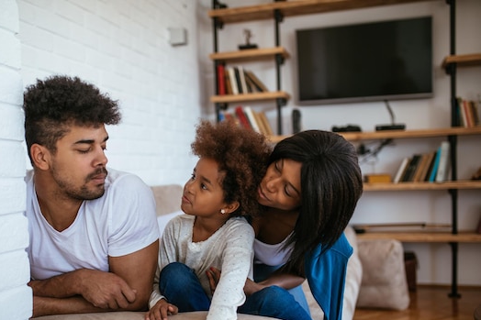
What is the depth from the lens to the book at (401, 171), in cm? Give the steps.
Edge pixels: (407, 157), (395, 183)
Real size across the view ~ 20.2 cm
Size in the image = sqrt((407 - 395)**2 + (183 - 157)**2) = 29 px
Focal length ~ 520 px
Distance from the camera = focal length * real size / size in the image = 520 * 20.2 / 29 = 362.2 cm
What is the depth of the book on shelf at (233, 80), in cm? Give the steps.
Edge pixels: (230, 66), (236, 94)
Real size across the view ~ 21.5 cm
Size in the image = sqrt((236 - 230)**2 + (94 - 66)**2) = 29 px
Distance from the camera = focal length * real size / size in the image = 520 * 21.5 / 29 = 385.5 cm
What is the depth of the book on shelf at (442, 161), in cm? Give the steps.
Edge pixels: (446, 141), (440, 182)
Real size across the view ~ 28.1 cm
Size in the image = sqrt((446 - 440)**2 + (182 - 141)**2) = 41 px
Distance from the camera = focal length * real size / size in the image = 520 * 28.1 / 41 = 356.4 cm
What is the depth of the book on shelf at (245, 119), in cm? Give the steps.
Edge pixels: (238, 106), (252, 130)
Real size across the view ~ 20.8 cm
Size in the image = sqrt((252 - 238)**2 + (130 - 106)**2) = 28 px
Distance from the camera = focal length * real size / size in the image = 520 * 20.8 / 28 = 386.3 cm
